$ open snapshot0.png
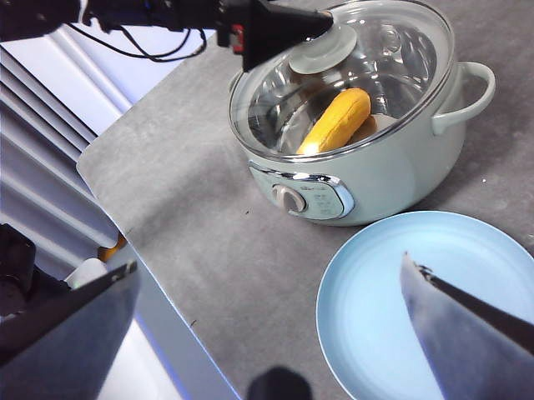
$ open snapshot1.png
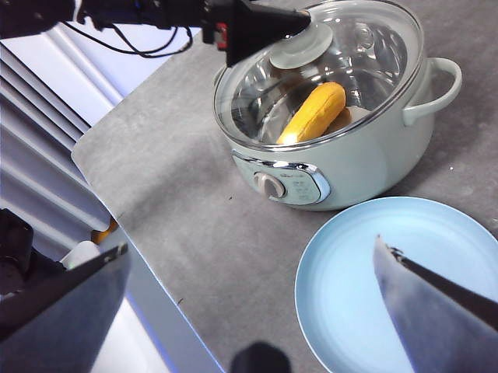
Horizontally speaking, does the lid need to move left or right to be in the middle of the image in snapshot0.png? left
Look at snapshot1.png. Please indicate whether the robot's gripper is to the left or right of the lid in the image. left
